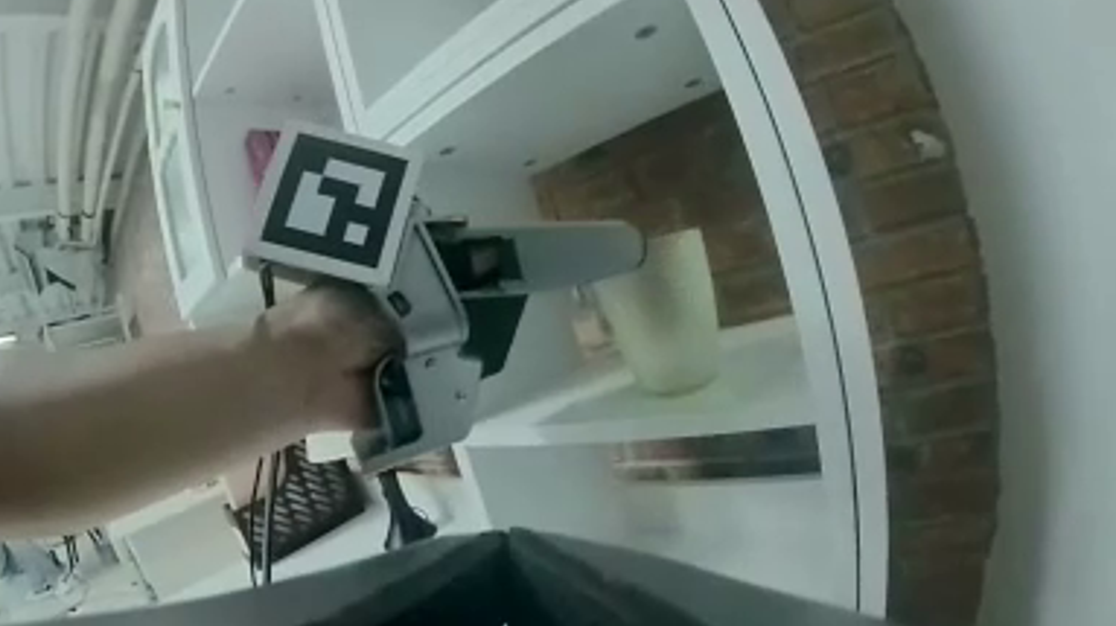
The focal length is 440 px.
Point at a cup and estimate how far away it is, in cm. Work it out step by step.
Location: (662, 307)
Edge pixels: (609, 330), (716, 303)
Apparent size = sqrt((716 - 609)**2 + (330 - 303)**2) = 110 px
True size ~ 7.1 cm
Distance from the camera = focal length * true size / apparent size = 440 * 7.1 / 110 = 28.4 cm
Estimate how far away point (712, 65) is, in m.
0.313
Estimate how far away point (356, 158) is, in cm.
17.8
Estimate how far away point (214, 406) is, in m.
0.167
